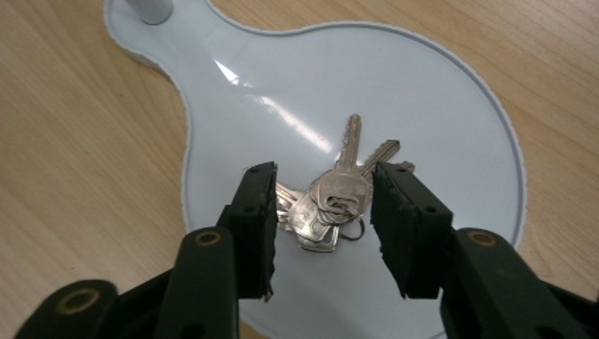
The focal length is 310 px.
sensor-to-point <20, 188> distance - 17.8 cm
point <375, 28> to point <392, 252> depth separation - 7.8 cm
line length point <375, 28> to point <290, 44> - 4.6 cm
